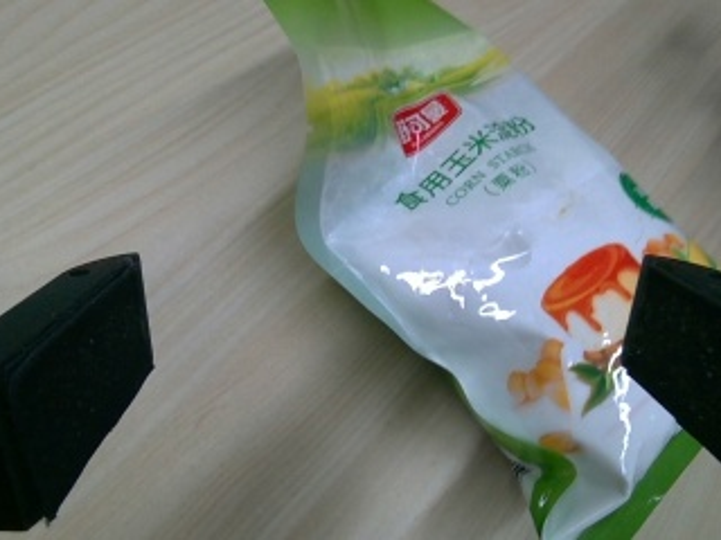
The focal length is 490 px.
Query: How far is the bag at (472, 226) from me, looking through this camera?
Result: 6 inches
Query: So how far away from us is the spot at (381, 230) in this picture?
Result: 7 inches
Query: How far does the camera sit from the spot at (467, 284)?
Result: 6 inches
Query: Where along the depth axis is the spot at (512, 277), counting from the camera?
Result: 6 inches
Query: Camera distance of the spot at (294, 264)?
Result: 7 inches
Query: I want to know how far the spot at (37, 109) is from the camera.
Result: 8 inches
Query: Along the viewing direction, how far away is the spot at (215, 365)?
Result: 7 inches
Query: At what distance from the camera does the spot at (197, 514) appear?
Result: 6 inches
